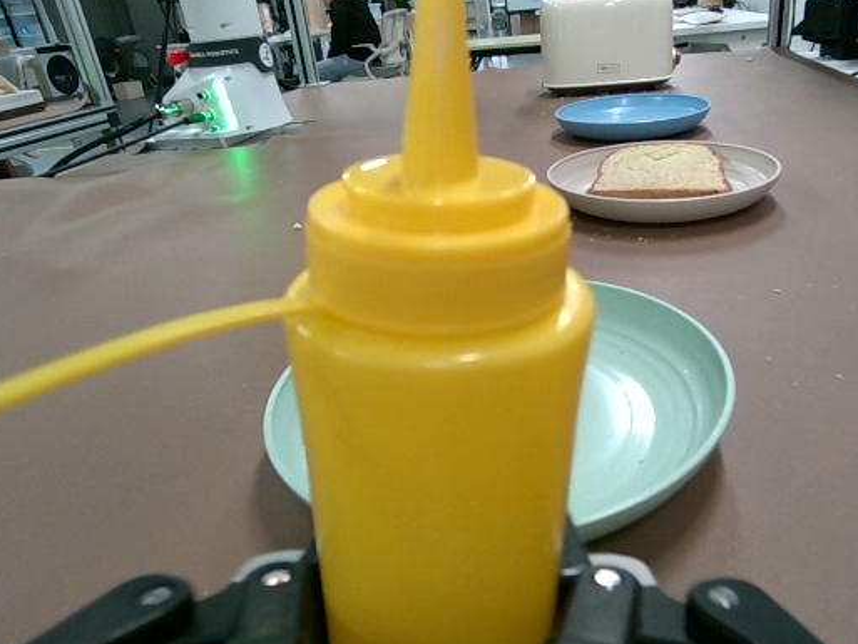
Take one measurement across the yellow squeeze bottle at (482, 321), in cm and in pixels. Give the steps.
Real size ≈ 4.4 cm
Opposite edges: (286, 321), (592, 321)
Apparent size = 592 − 286 = 306 px
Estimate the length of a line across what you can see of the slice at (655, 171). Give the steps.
Real size ≈ 10.8 cm
Opposite edges: (598, 175), (723, 167)
Apparent size = √((723 − 598)² + (175 − 167)²) = 125 px
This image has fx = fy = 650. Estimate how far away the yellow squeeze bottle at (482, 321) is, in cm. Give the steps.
Distance from the camera = focal length × real size ÷ apparent size = 650 × 4.4 ÷ 306 = 9.3 cm
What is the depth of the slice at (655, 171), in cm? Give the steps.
Distance from the camera = focal length × real size ÷ apparent size = 650 × 10.8 ÷ 125 = 56.2 cm
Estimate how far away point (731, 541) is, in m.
0.221
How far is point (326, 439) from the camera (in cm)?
9.5
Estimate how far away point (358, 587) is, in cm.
10.4
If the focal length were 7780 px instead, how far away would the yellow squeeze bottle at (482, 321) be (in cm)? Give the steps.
Distance from the camera = focal length × real size ÷ apparent size = 7780 × 4.4 ÷ 306 = 111.9 cm
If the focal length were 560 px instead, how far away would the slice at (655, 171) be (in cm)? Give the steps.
Distance from the camera = focal length × real size ÷ apparent size = 560 × 10.8 ÷ 125 = 48.4 cm
